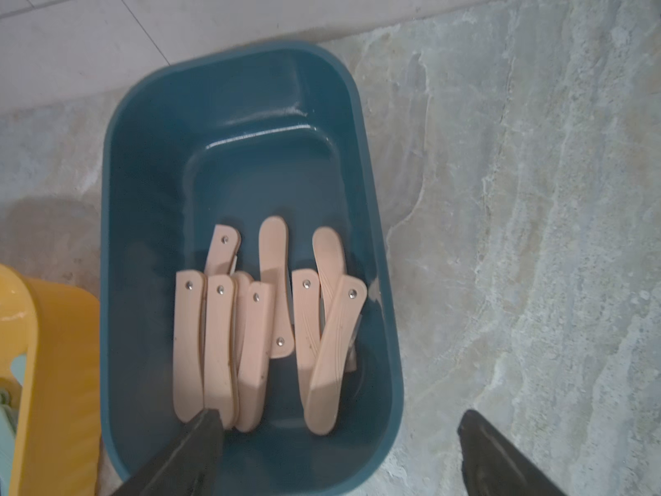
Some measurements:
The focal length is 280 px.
Checking alignment with the blue box seen at x=252, y=129: does the arm go left or right?
Answer: left
How far must the end effector move forward until its tips are level with the blue box seen at x=252, y=129? (in cm) Leave out the unit.
Answer: 19
